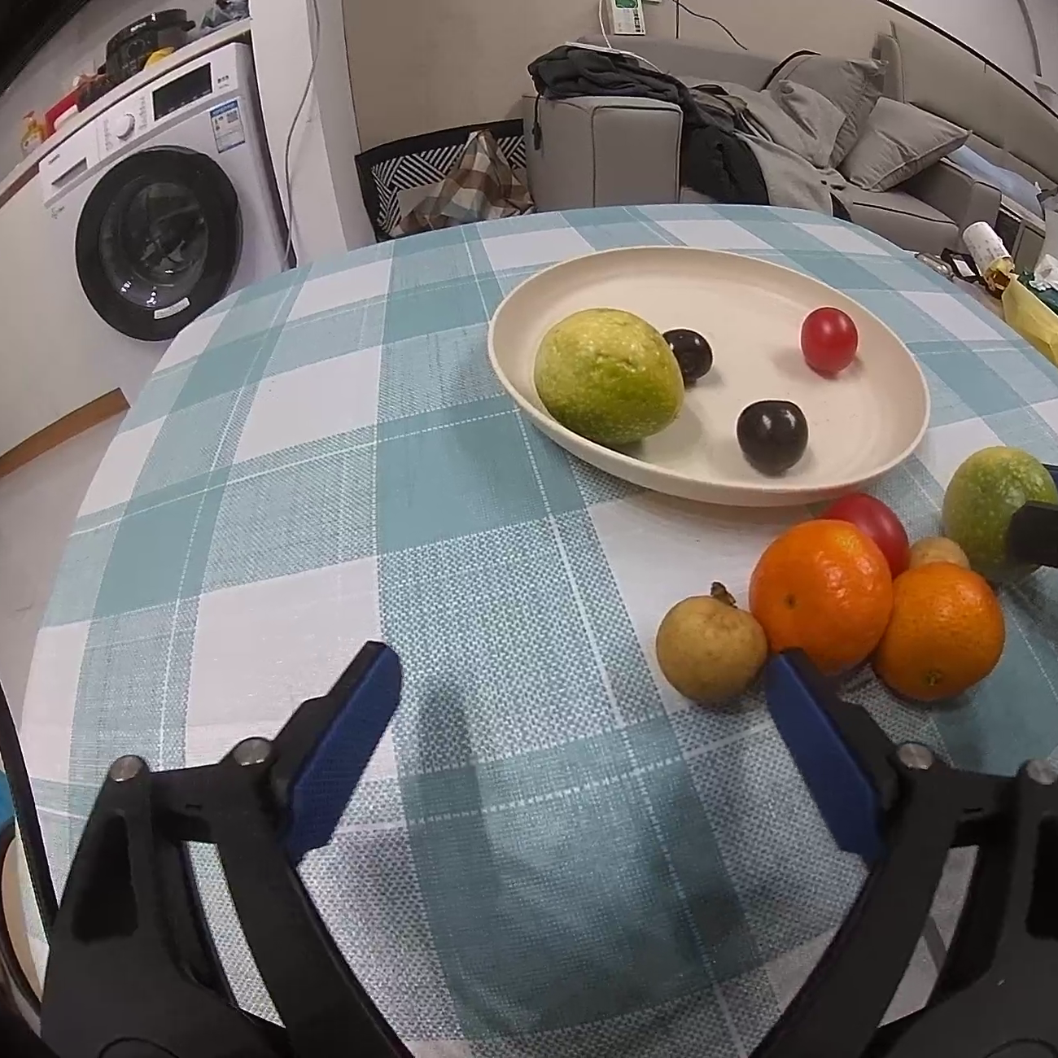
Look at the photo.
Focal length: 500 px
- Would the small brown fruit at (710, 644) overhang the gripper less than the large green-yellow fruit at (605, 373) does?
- Yes
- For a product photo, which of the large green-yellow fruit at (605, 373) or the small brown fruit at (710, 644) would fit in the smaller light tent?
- The small brown fruit
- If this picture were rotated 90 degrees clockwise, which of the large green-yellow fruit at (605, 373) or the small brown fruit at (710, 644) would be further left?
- The small brown fruit
